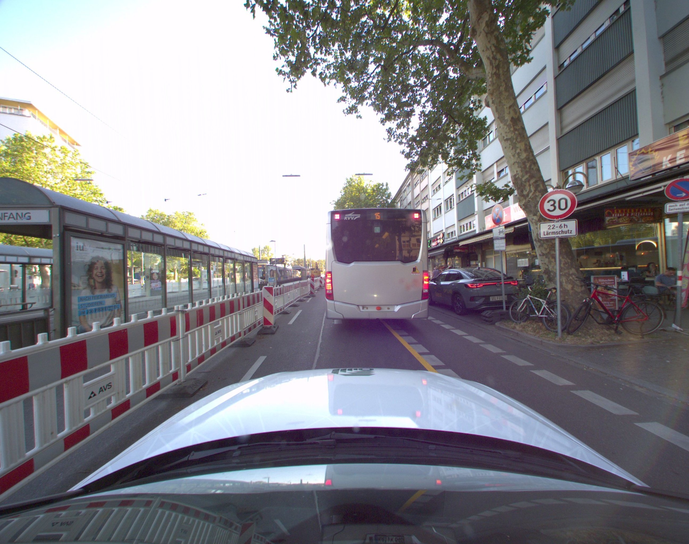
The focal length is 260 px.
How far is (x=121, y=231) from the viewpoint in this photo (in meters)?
5.65

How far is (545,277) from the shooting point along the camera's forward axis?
5923 mm

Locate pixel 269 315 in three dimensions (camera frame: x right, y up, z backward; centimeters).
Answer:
(-213, -120, -690)

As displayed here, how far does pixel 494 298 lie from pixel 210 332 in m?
7.77

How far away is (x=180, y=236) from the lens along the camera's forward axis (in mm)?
8177

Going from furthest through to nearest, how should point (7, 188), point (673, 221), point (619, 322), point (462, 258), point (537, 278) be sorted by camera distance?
point (462, 258) > point (673, 221) > point (537, 278) > point (619, 322) > point (7, 188)

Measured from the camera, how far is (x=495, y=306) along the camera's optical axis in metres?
8.18

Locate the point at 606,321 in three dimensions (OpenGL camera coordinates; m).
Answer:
(5.23, -1.01, -5.23)

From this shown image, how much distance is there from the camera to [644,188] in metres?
6.81

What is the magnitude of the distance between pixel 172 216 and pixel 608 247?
70.3 meters

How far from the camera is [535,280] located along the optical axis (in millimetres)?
6749

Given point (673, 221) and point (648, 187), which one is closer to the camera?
point (648, 187)

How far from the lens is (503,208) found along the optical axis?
6868mm

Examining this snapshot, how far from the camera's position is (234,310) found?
17.2 feet

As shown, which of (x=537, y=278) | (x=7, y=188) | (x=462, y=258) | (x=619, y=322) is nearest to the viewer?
(x=7, y=188)

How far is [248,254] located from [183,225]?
51574 mm

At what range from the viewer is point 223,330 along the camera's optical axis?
4700mm

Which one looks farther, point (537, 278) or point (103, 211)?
point (537, 278)

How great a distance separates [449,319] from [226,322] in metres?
6.38

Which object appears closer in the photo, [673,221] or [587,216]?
[673,221]

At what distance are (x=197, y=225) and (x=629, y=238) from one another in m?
78.6

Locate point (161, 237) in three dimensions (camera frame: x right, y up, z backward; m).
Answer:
(-5.11, 0.89, -7.02)

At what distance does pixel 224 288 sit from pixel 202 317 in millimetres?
7912
